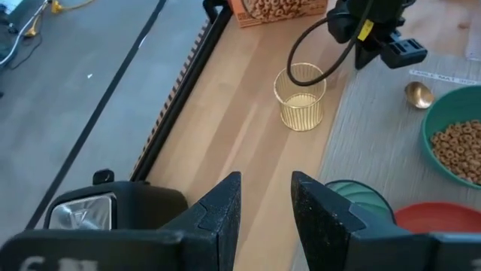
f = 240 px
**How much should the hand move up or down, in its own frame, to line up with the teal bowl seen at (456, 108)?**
27 mm down

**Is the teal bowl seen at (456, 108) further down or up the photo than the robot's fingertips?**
Up

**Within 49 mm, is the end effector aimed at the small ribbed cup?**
No

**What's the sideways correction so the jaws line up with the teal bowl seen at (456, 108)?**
313 mm to the right

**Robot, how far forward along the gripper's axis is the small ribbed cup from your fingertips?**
366 mm

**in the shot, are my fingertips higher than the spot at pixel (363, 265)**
Yes

